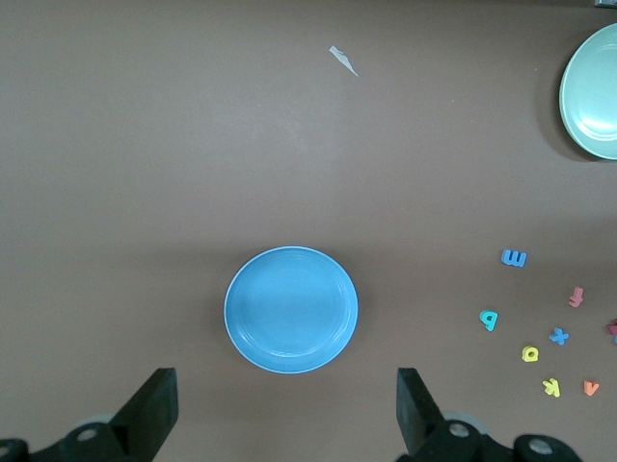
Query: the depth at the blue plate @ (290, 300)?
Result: Its depth is about 56.9cm.
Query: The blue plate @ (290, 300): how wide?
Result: 19.6cm wide.
